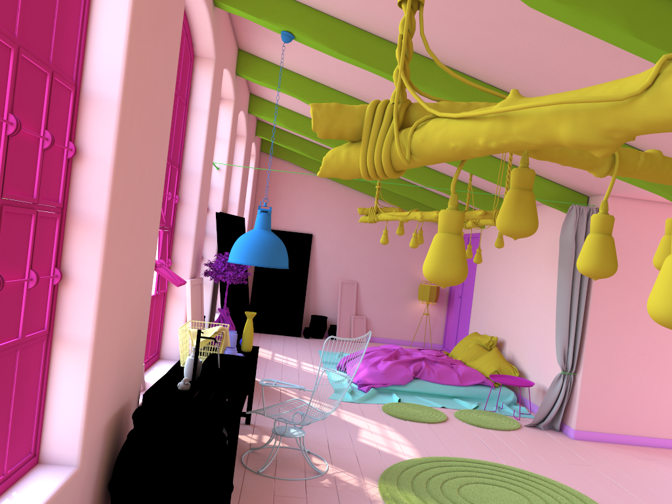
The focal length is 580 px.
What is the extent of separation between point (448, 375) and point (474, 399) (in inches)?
19.1

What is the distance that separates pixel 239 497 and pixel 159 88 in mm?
2920

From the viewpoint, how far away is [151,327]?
499cm

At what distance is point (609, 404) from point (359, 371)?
336 cm

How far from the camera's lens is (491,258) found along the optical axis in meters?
10.5

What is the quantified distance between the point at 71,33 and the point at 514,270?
792 centimetres

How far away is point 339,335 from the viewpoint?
40.9 ft

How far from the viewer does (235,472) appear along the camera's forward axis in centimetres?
475

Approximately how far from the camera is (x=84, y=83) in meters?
2.78

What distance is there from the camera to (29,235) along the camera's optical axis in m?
2.46

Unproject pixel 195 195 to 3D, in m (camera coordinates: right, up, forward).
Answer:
(-1.30, 0.59, 5.38)

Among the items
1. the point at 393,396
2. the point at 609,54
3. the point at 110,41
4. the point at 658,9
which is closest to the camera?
the point at 110,41

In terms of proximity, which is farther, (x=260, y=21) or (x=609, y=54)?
(x=260, y=21)

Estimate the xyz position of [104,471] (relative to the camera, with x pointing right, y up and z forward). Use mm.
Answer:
(-1292, -1188, 3249)

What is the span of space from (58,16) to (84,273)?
1154 mm

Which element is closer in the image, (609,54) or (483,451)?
(609,54)

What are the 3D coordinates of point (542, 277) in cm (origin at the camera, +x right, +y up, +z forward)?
(294, -26, 830)

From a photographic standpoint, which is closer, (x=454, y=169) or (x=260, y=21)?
(x=260, y=21)

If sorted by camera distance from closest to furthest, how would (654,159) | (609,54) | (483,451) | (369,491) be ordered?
(654,159) → (609,54) → (369,491) → (483,451)

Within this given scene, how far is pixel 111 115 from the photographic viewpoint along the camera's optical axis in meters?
2.79

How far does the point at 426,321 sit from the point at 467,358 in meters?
3.51

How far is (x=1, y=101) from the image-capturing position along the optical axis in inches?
83.2

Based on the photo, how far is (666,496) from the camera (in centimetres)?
538
